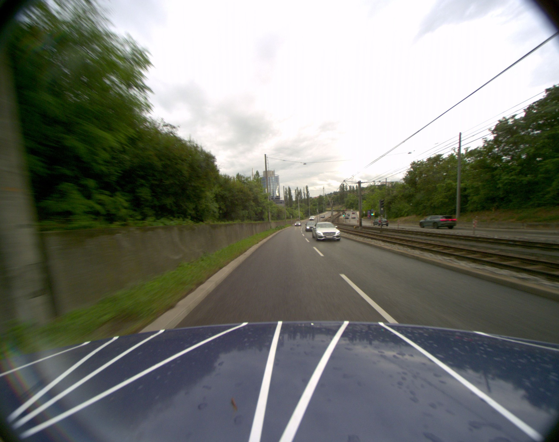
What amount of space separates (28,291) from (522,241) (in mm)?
18121

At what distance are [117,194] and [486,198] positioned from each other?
3394 cm

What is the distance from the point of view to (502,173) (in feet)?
65.5

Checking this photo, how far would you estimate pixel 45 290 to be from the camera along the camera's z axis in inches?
106

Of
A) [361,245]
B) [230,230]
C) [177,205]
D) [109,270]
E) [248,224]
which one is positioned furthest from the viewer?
[248,224]

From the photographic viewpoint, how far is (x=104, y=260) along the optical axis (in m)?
3.60

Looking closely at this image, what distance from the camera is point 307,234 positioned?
2236 cm

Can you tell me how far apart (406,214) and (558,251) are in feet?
130

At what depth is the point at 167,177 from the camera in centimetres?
661

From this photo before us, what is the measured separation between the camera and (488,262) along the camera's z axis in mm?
7226

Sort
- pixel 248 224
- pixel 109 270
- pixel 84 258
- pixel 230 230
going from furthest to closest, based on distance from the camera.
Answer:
pixel 248 224, pixel 230 230, pixel 109 270, pixel 84 258

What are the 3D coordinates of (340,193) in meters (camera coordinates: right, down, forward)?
(8.21, -3.98, 26.73)

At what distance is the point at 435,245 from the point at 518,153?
1796 cm

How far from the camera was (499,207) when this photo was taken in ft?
73.5

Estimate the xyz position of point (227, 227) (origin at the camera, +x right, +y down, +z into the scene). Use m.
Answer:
(-3.03, 0.26, 11.10)

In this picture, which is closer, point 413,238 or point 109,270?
point 109,270

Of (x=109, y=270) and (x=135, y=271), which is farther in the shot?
(x=135, y=271)

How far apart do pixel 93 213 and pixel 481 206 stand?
116 feet

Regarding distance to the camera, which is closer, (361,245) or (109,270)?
(109,270)

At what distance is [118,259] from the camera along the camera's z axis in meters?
3.87

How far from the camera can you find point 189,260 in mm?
6598

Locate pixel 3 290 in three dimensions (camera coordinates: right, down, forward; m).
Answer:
(-3.21, 0.78, 2.28)

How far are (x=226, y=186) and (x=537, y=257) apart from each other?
53.8 ft
